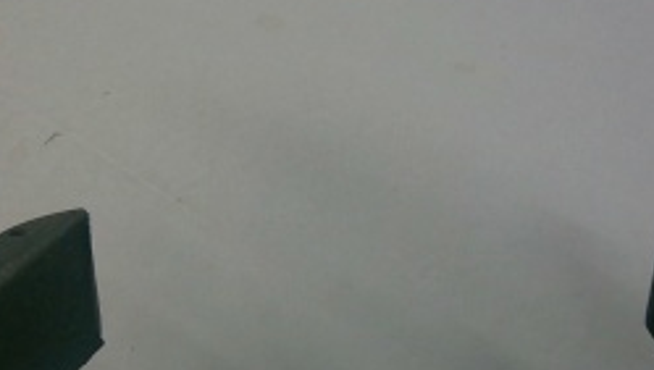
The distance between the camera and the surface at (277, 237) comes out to 13.6 centimetres.
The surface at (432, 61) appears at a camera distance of 16.3 centimetres.
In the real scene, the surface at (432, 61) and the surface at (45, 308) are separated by 12.3 centimetres, point to point.
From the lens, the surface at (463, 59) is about 16.4 centimetres away.
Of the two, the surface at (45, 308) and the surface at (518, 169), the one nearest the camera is the surface at (45, 308).
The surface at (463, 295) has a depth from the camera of 12.7 centimetres.
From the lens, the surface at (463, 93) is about 15.7 centimetres away.
